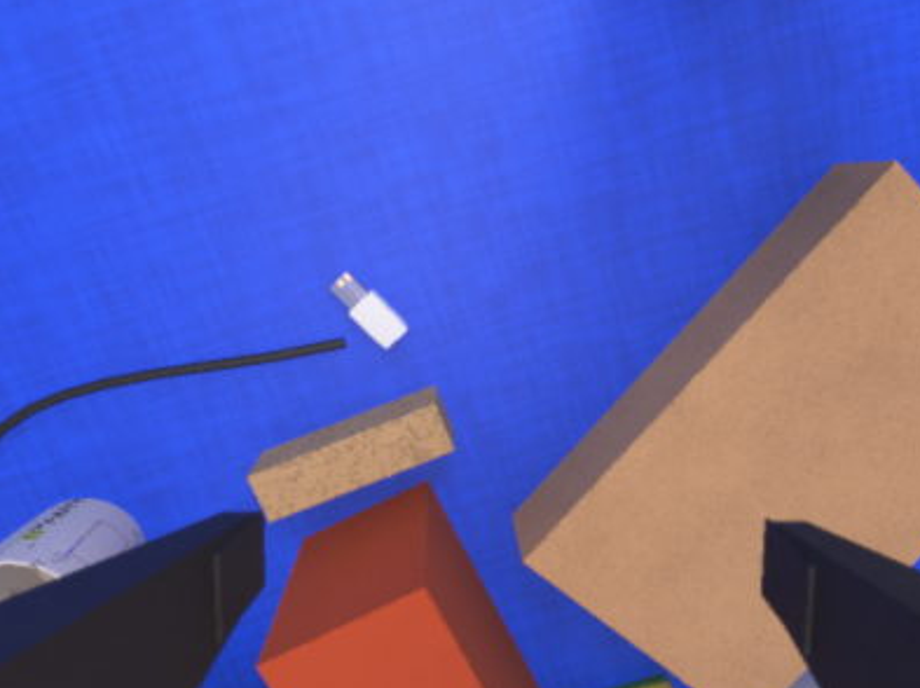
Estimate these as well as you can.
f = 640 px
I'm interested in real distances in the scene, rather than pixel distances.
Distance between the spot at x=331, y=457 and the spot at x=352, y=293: 8.0 centimeters
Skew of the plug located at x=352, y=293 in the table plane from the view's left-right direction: 47°
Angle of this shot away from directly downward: 14°
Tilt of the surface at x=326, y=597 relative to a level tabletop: 90°
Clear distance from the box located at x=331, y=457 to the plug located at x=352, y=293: 3.0 centimeters
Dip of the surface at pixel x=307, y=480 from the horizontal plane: 0°
